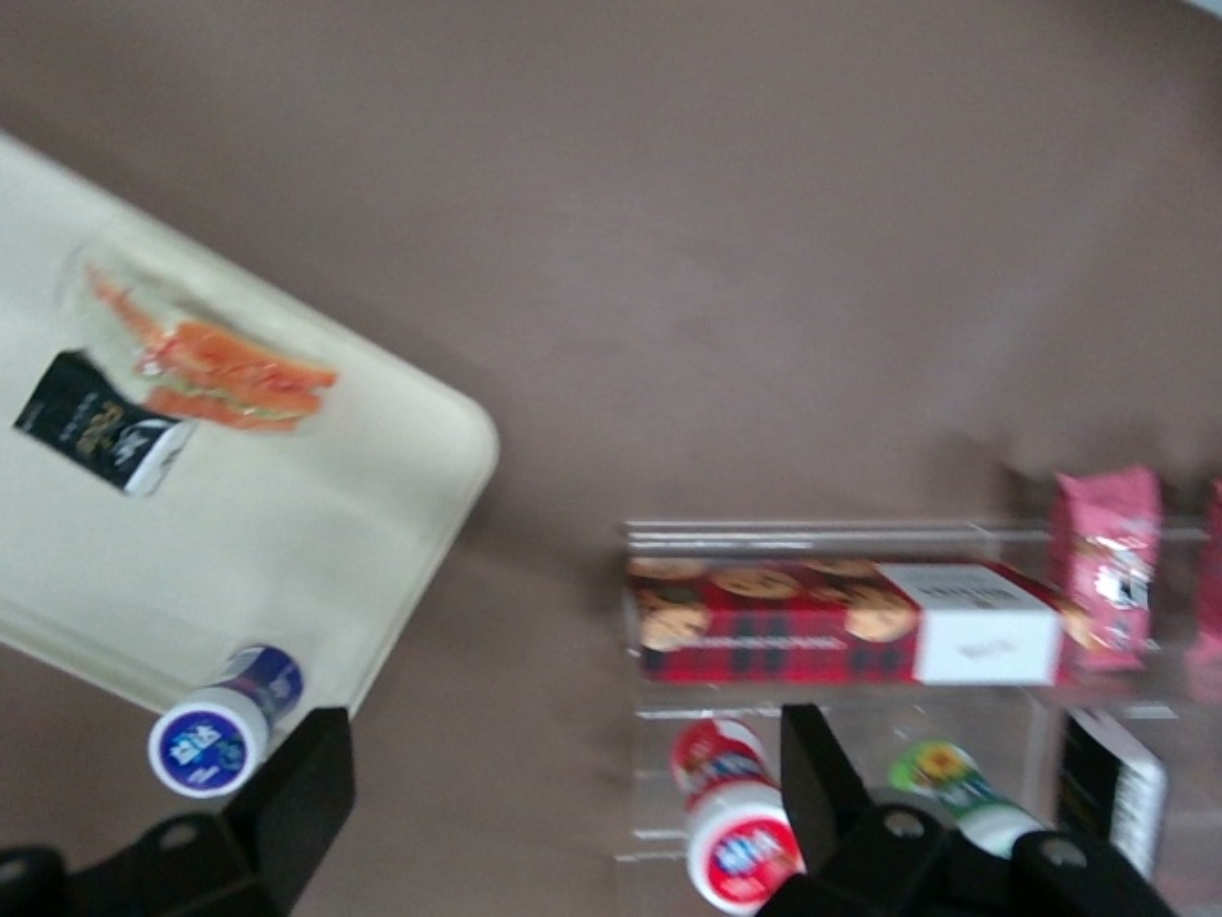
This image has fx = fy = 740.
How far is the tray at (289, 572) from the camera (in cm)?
46.2
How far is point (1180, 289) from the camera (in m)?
0.480
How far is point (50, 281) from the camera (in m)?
0.425
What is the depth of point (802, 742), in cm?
12.1
